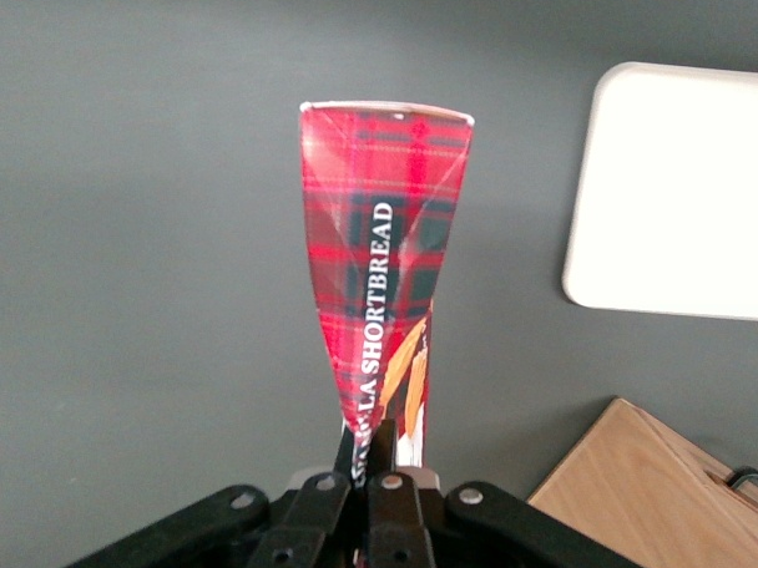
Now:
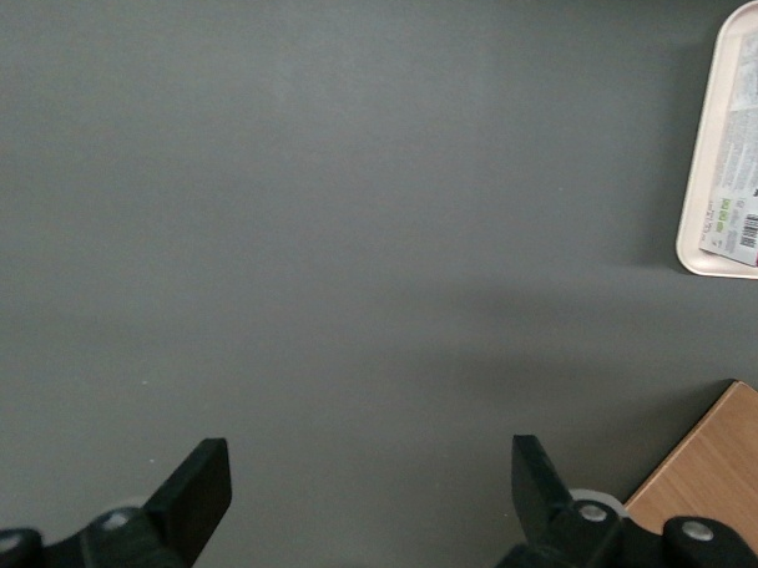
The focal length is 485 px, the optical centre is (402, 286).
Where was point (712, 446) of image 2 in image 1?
[593, 457]
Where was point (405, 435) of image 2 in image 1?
[320, 451]
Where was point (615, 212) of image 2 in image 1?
[508, 247]
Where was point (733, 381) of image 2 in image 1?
[615, 398]
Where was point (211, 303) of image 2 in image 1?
[123, 332]
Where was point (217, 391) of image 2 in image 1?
[134, 415]
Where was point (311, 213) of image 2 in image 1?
[218, 247]
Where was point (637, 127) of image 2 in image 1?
[526, 170]
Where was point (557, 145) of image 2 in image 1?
hidden
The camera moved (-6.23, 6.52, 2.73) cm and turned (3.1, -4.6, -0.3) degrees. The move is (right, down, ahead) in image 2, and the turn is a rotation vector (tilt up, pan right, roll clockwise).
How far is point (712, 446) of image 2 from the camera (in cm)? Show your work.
Same point in image 1: (593, 457)
Lens distortion: small
Corrected for the turn = (593, 457) rotated by (-3.1, 4.6, 0.3) degrees = (643, 495)
Shift in x = 643 - 712 = -69 px
Pixels from centre = 643 - 402 = 241 px
Depth = (focal length * move right - pixels from centre * move ahead) / shift = (485 * (-6.23) - 241 * 2.73) / (-69) = (-3021.55 - 657.93) / (-69) = -3679.48 / (-69) = 53.3 cm
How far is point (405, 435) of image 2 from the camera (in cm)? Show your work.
Same point in image 1: (320, 451)
Lens distortion: small
Corrected for the turn = (320, 451) rotated by (-3.1, 4.6, 0.3) degrees = (357, 479)
Shift in x = 357 - 405 = -48 px
Pixels from centre = 357 - 402 = -45 px
Depth = (focal length * move right - pixels from centre * move ahead) / shift = (485 * (-6.23) - (-45) * 2.73) / (-48) = (-3021.55 - (-122.85)) / (-48) = -2898.7 / (-48) = 60.4 cm
